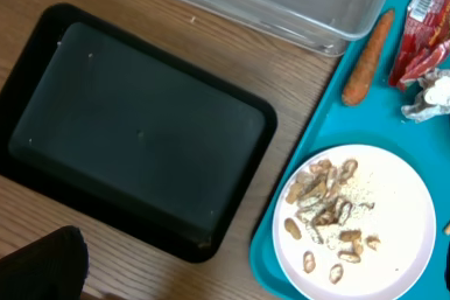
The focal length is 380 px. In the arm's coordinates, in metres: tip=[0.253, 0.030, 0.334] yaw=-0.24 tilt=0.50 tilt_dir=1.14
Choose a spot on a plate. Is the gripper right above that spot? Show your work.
Plate: pixel (379, 278)
Where the gripper would land: (236, 155)
Error right in the image ≈ 0.167 m
Error up in the image ≈ -0.142 m
Image right, in the arm's axes = (cos(yaw), sin(yaw)) = (cos(-0.24), sin(-0.24)) = (0.971, -0.238)
Image up, in the arm's axes = (-sin(yaw), cos(yaw)) = (0.238, 0.971)
Move = error right × image right + error up × image up = 0.167 × (0.971, -0.238) + (-0.142) × (0.238, 0.971) = (0.128, -0.178) m
New position = tip + move = (0.253, 0.030) + (0.128, -0.178) = (0.381, -0.148) m
Distance to move = √(0.128² + (-0.178)²) = 0.219 m
Lined up (within 0.02 m)? 0.219 ≥ 0.02, so no
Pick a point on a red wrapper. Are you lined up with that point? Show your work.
Red wrapper: pixel (442, 7)
Where the gripper would land: (236, 155)
Error right in the image ≈ 0.236 m
Error up in the image ≈ 0.171 m
Image right, in the arm's axes = (cos(yaw), sin(yaw)) = (cos(-0.24), sin(-0.24)) = (0.971, -0.238)
Image up, in the arm's axes = (-sin(yaw), cos(yaw)) = (0.238, 0.971)
Move = error right × image right + error up × image up = 0.236 × (0.971, -0.238) + 0.171 × (0.238, 0.971) = (0.270, 0.110) m
New position = tip + move = (0.253, 0.030) + (0.270, 0.110) = (0.523, 0.140) m
Distance to move = √(0.270² + 0.110²) = 0.292 m
Lined up (within 0.02 m)? 0.292 ≥ 0.02, so no
